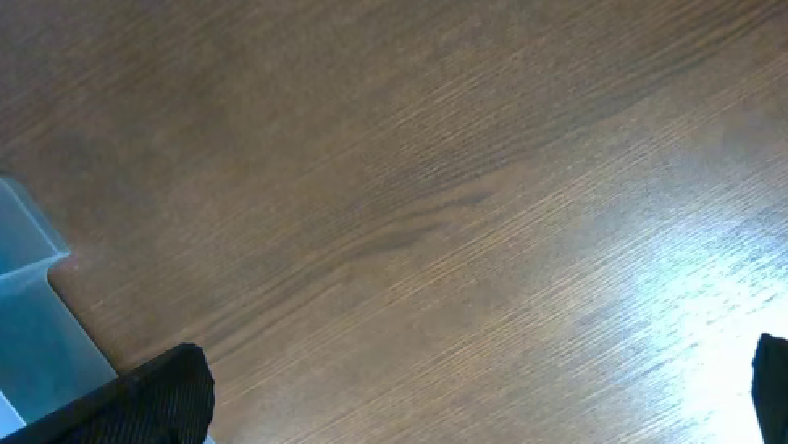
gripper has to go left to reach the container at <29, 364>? yep
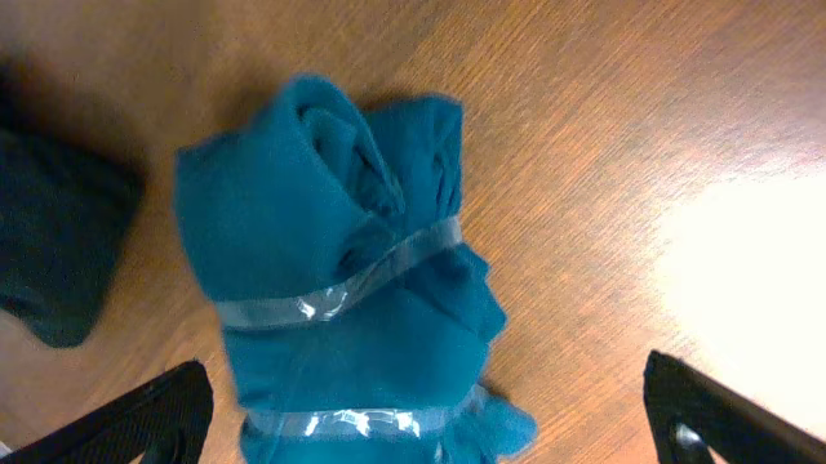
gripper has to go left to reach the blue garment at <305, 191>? yep
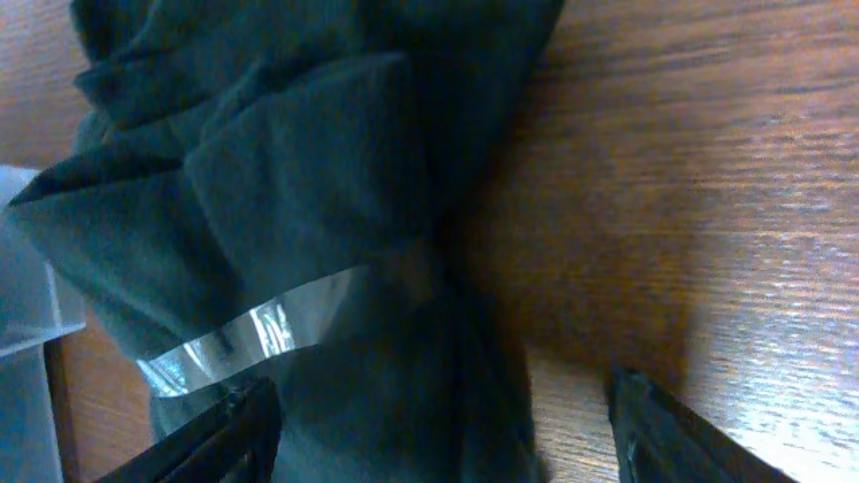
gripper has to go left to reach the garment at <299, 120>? yep
